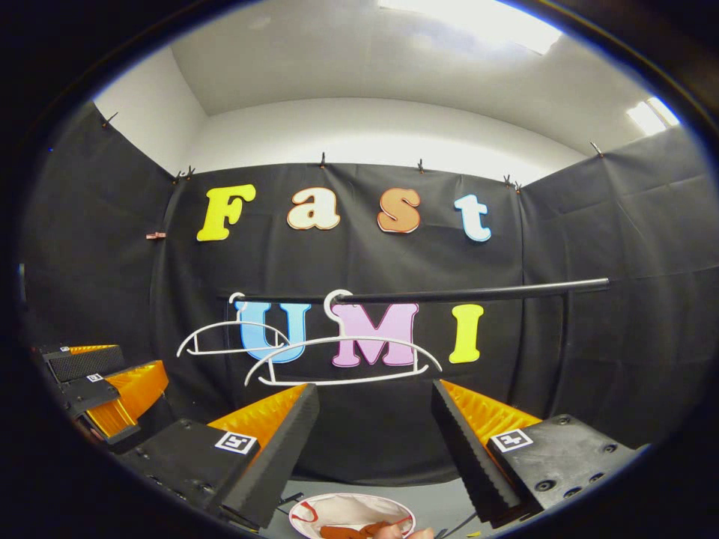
Depth difference? point x=524, y=252 vs. point x=236, y=260. (Unit: m) Tell me briefly.
Answer:
Point x=524, y=252 is farther by 0.206 m.
What's the z-distance of point x=497, y=349 from the camera in m? Tell me briefly.
Answer:
It's 0.947 m away.
Of point x=261, y=233 and point x=213, y=156, which has the smaller depth? Tell me briefly.
Answer:
Point x=261, y=233 is nearer.
Need depth of point x=475, y=287 from the camera. (Unit: m) Tell me briefly.
Answer:
The camera is 1.007 m from point x=475, y=287.
Find out if point x=341, y=194 is farther than 2 m from the camera
Yes or no?
Answer:
no
